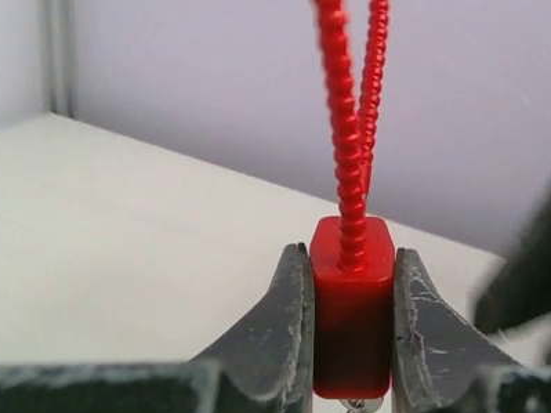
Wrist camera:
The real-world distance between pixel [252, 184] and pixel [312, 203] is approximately 7.8 cm.
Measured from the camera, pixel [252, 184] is 71.8 cm away.
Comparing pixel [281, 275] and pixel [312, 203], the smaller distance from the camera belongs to pixel [281, 275].
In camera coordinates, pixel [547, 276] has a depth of 14.6 cm.
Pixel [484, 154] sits 65.1 cm from the camera.
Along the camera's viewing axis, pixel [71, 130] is 78.7 cm out.
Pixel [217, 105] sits 76.4 cm from the camera.
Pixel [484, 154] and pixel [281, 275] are 58.4 cm apart.
